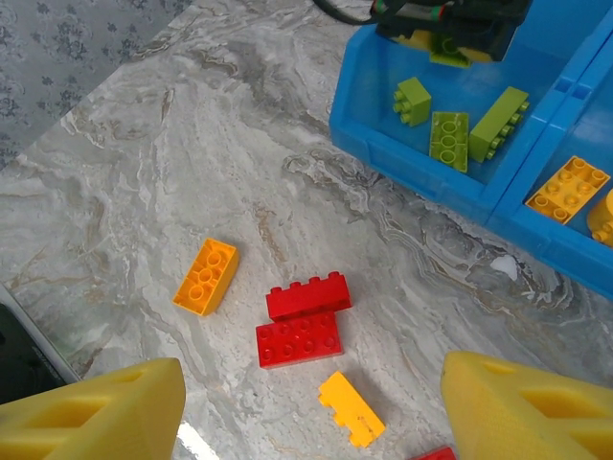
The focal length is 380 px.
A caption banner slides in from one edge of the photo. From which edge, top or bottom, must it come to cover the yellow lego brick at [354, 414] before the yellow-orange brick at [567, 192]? Bottom
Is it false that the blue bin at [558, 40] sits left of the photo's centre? Yes
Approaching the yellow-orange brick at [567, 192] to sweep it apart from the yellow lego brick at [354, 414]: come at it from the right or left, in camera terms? Left
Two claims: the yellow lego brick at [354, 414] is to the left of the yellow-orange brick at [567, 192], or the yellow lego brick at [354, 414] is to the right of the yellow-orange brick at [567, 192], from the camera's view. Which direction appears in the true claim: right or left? Left
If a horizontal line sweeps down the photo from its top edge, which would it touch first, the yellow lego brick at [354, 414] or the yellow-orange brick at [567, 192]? The yellow-orange brick
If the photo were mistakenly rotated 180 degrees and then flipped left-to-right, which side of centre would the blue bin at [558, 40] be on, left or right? Right
